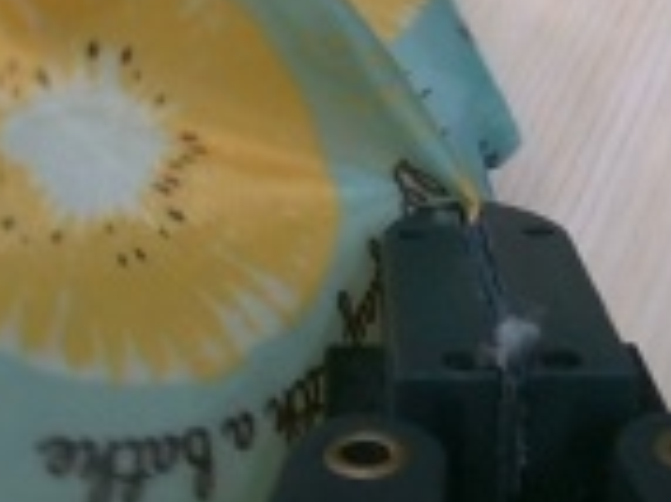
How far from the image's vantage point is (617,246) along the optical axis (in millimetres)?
162

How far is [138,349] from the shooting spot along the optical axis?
0.11 meters

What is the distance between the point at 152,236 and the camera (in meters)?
0.12

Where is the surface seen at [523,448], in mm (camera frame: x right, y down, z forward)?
(15, 16, 82)

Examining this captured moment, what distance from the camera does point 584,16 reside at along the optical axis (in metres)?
0.19

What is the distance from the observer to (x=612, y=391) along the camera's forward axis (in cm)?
8.1

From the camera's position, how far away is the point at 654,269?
16.0cm

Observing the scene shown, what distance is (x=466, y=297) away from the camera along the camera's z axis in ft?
0.31

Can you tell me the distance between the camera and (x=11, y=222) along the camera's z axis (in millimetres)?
117

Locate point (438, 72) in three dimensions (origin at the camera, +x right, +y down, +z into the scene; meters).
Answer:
(0.017, -0.029, 0.165)

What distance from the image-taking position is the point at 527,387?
81 mm
